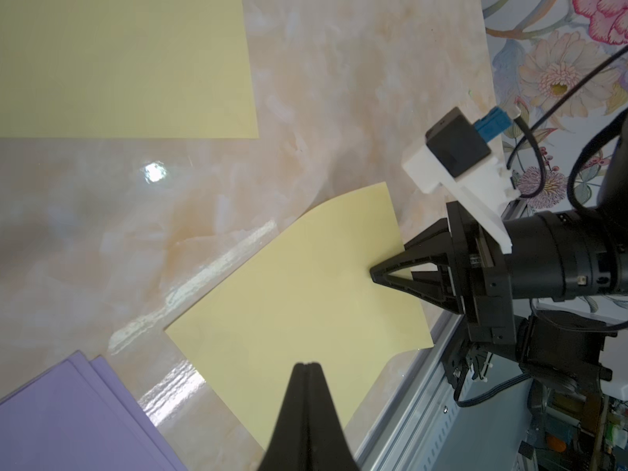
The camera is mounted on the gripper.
Is it the case that the surface at <307, 228> is closer to the camera than the surface at <63, 290>? (yes/no) No.
Of the surface at <325, 329> and the surface at <255, 431>, which lies nearer to the camera? Closer: the surface at <255, 431>
From where this photo was taken, how far away is the little at <302, 293> in metres? It's 0.229 m away.
Depth reading at the surface at <205, 278> in metres? 0.178 m from the camera.
In the actual world, the surface at <604, 208> is how far from the little at <302, 293> in metres? roughly 0.210 m
Tell me the distance between the surface at <205, 278> and the surface at <307, 228>. In metres, please. Just about 0.089 m.
What distance separates the surface at <255, 431> from the surface at <325, 329> in metres? I'd say 0.092 m.
